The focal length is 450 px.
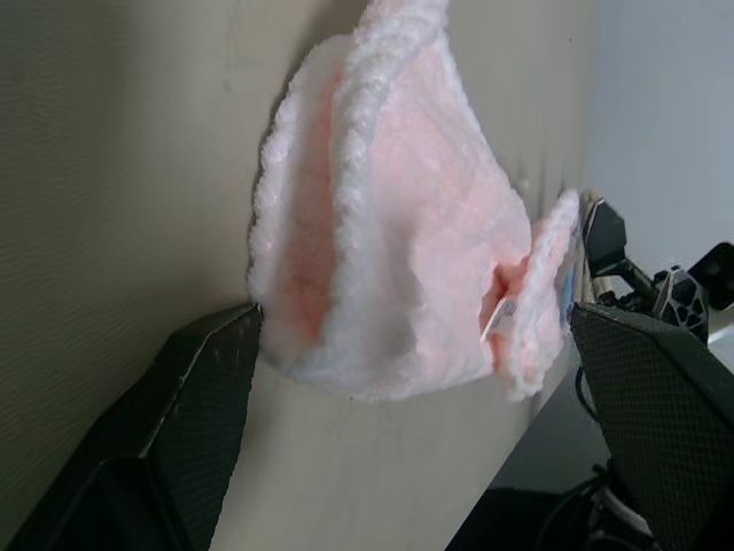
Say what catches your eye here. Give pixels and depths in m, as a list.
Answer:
- small white tag (497, 321): 0.194 m

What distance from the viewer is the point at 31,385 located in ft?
0.213

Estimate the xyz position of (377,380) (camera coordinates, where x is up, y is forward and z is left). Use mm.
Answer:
(-26, 114, -3)

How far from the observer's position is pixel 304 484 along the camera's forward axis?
121mm

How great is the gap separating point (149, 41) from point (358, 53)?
41mm

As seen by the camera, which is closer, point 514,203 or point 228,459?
point 228,459

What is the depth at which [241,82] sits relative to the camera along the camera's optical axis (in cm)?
9.2

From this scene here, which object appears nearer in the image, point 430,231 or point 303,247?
point 303,247

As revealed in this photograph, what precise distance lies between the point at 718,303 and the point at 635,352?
0.292 m

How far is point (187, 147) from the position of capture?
0.083 meters

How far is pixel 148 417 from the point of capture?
0.060m

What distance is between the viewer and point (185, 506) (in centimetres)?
6.5

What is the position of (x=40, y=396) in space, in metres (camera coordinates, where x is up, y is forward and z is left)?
(-0.017, 0.066, 0.048)

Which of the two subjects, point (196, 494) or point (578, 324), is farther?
point (578, 324)

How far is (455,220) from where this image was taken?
15.0 centimetres

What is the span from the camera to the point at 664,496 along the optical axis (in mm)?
70

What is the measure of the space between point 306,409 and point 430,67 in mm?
100

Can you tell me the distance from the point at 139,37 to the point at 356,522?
0.143 m
